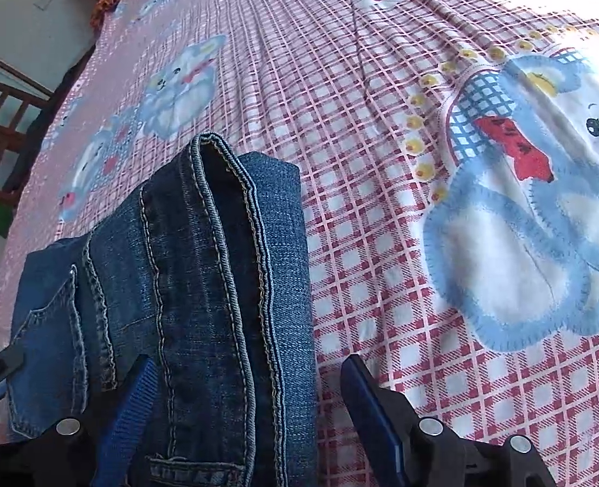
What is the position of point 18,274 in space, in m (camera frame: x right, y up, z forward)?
(-0.422, -0.036, 0.375)

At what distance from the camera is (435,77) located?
157 mm

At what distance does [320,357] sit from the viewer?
129 mm

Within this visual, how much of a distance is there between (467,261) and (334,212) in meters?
0.065

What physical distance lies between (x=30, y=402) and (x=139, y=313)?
15.9cm

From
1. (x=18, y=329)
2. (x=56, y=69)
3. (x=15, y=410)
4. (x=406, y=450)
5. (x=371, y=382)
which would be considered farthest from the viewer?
(x=56, y=69)

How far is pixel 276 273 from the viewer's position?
4.66 inches

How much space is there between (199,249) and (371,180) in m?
0.084

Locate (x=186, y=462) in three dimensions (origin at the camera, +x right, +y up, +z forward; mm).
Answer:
(-41, -83, 102)

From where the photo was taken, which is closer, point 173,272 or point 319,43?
point 173,272

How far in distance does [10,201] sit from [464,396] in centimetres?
141.4

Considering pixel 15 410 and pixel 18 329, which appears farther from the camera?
pixel 18 329

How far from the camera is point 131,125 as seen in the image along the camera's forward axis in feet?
1.067

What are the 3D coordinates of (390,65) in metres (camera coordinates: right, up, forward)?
(0.057, 0.105, 0.175)

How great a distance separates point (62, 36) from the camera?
1.324m

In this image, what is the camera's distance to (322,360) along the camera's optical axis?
128mm

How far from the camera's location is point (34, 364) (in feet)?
0.582

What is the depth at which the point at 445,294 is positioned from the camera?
0.379 ft

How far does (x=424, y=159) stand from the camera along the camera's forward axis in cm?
14.4

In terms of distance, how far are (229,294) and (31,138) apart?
1.390 meters

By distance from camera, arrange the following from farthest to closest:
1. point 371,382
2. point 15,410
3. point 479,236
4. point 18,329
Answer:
point 18,329 → point 15,410 → point 479,236 → point 371,382

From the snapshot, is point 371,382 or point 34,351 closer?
point 371,382

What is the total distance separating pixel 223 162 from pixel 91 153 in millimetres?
358
